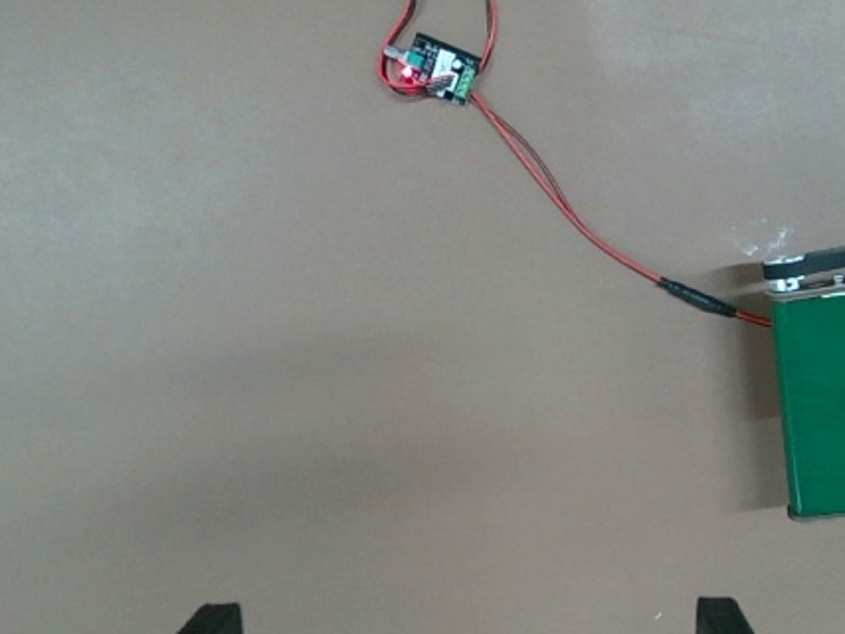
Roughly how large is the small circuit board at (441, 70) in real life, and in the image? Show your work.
Actual size ≈ 5.1 cm
Edge pixels: (405, 55), (472, 83)
Size in pixels = √((472 - 405)² + (83 - 55)²) = 73 px
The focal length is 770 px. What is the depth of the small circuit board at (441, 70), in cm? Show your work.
Distance = focal length · actual size / size in pixels = 770 · 5.1 / 73 = 53.8 cm
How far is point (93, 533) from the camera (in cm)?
61.4
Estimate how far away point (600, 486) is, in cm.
59.0
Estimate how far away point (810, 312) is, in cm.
49.1
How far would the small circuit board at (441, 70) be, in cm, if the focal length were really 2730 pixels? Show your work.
Distance = focal length · actual size / size in pixels = 2730 · 5.1 / 73 = 190.7 cm
